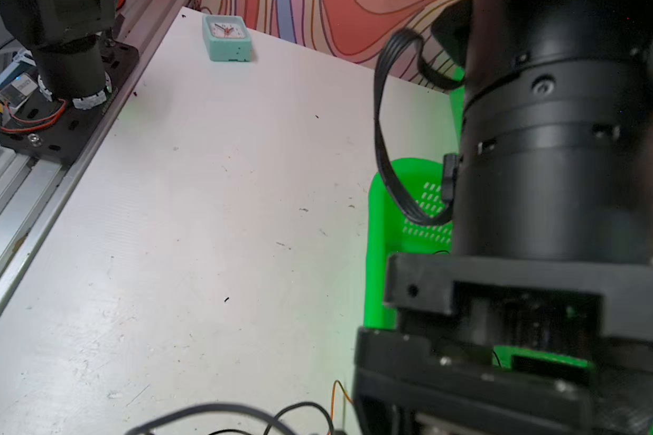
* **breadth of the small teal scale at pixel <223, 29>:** 0.065 m
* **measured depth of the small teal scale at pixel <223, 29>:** 0.517 m
